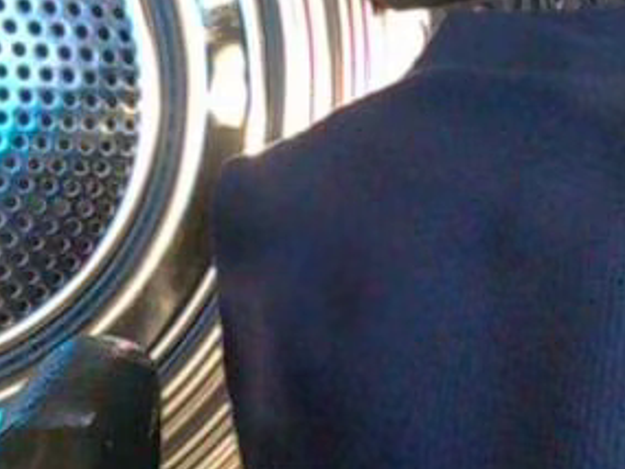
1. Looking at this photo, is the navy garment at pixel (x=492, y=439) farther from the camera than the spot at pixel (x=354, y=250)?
No.
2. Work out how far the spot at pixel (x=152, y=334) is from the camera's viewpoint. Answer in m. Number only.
0.558
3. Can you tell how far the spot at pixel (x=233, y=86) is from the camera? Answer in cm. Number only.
55.4
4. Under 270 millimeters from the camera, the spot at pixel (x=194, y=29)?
No.
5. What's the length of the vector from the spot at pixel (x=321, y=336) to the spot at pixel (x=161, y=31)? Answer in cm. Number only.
47.8
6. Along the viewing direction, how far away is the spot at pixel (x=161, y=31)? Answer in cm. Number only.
53.8
